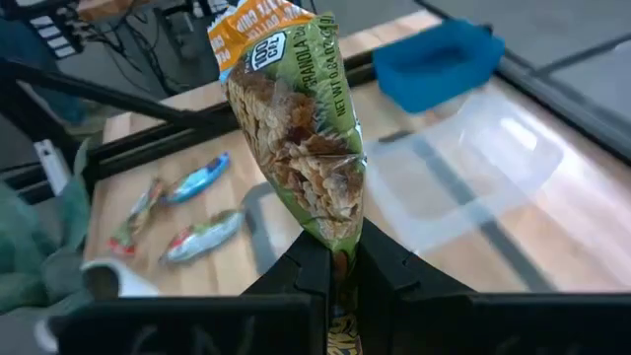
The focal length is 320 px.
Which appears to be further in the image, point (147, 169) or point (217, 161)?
point (147, 169)

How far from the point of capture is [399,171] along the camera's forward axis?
467mm

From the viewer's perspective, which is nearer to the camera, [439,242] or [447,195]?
[439,242]

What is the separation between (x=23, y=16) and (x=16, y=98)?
1222mm

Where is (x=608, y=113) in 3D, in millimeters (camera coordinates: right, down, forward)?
(1419, -294, 1529)

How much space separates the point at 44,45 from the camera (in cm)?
134.1

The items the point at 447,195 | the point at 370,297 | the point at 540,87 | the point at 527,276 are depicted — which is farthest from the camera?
the point at 540,87

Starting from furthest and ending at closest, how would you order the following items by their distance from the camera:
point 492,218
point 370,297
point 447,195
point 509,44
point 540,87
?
point 509,44 → point 540,87 → point 447,195 → point 492,218 → point 370,297

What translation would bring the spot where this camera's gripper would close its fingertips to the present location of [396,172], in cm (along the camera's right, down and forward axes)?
(11.0, -2.3, 35.7)

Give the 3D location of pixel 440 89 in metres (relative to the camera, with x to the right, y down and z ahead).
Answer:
(0.204, -0.139, 0.518)

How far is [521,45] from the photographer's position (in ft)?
6.524

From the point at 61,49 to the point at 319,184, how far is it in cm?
176.2

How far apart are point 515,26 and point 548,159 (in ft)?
7.268

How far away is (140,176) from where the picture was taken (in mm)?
557

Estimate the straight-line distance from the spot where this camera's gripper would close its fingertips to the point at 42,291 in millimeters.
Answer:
299

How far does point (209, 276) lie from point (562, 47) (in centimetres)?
238.4

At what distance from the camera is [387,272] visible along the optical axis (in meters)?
0.066

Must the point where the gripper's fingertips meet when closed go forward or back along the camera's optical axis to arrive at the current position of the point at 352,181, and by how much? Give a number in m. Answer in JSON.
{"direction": "back", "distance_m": 0.028}

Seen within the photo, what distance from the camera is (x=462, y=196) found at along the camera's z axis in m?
0.422

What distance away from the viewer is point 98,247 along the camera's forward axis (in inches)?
18.55

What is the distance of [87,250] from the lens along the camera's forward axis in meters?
0.469

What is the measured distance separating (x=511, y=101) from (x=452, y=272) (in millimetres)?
324

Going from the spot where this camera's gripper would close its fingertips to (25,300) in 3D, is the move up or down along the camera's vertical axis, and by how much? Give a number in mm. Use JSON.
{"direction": "down", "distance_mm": 84}

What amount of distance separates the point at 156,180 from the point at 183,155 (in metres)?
0.075

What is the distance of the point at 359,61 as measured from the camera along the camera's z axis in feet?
2.085

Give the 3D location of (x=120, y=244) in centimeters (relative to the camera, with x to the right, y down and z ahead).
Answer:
(-27.0, 9.6, 44.6)
